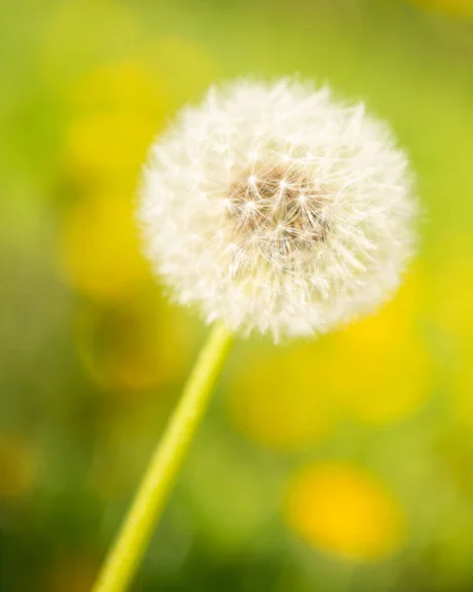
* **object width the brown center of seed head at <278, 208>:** 1.7 cm
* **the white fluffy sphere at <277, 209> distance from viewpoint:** 15.7 cm
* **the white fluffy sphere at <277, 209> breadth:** 4.3 cm
